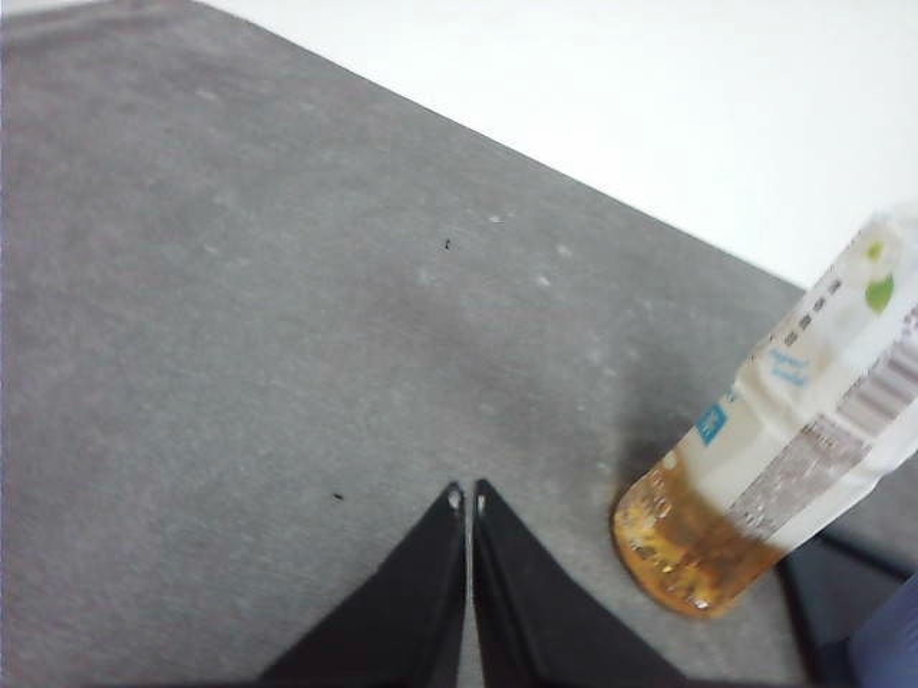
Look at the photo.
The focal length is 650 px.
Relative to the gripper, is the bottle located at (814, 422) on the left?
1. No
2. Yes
1
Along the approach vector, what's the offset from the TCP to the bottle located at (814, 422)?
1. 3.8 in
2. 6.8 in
1
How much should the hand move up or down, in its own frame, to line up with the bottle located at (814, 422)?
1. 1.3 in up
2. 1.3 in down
2
